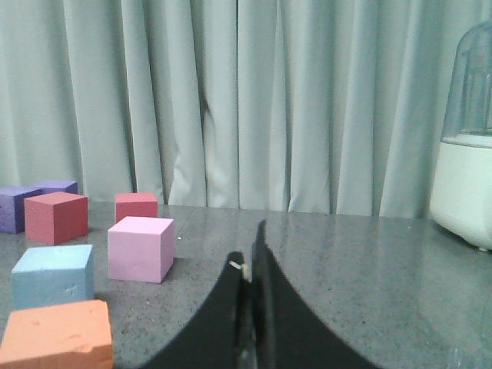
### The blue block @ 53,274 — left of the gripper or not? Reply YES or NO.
YES

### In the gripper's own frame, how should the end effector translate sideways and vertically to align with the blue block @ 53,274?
17.3 cm left and 13.0 cm down.

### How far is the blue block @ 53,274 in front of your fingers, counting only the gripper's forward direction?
18.8 cm.

